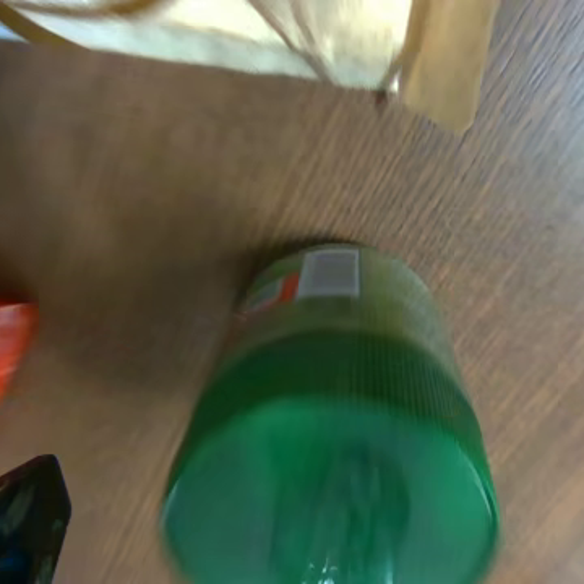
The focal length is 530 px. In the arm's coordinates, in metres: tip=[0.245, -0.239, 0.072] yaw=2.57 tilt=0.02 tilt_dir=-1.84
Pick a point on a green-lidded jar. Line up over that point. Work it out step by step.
Green-lidded jar: at (330, 487)
Where the gripper would land: (344, 484)
Offset right in the image ~ -0.003 m
Offset up in the image ~ 0.001 m
Image right, in the arm's axes = (cos(yaw), sin(yaw)) = (cos(2.57), sin(2.57)) = (-0.841, 0.541)
Image up, in the arm's axes = (-sin(yaw), cos(yaw)) = (-0.541, -0.841)
Move = offset right * image right + offset up * image up = -0.003 * (-0.841, 0.541) + 0.001 * (-0.541, -0.841) = (0.002, -0.002) m
Target = tip + move = (0.245, -0.239) + (0.002, -0.002) = (0.247, -0.241) m
Distance to move = sqrt(0.002**2 + (-0.002)**2) = 0.003 m
Already lined up (within 0.02 m)? 0.003 < 0.02, so yes
